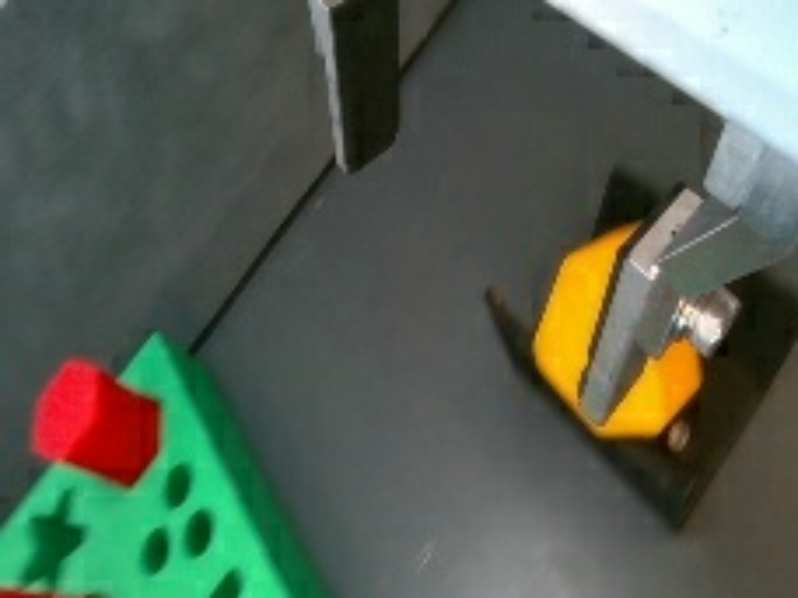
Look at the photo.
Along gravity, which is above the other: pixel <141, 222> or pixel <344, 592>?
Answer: Pixel <141, 222>.
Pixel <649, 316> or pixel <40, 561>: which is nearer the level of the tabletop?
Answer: Pixel <40, 561>.
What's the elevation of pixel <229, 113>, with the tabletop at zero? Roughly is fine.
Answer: 6cm.
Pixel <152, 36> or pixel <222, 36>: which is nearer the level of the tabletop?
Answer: Pixel <222, 36>.
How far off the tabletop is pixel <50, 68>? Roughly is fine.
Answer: 13cm.
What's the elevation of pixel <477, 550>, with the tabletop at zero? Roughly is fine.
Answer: 0cm.
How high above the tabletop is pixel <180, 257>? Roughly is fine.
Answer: 4cm.
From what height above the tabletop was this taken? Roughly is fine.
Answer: 32cm.
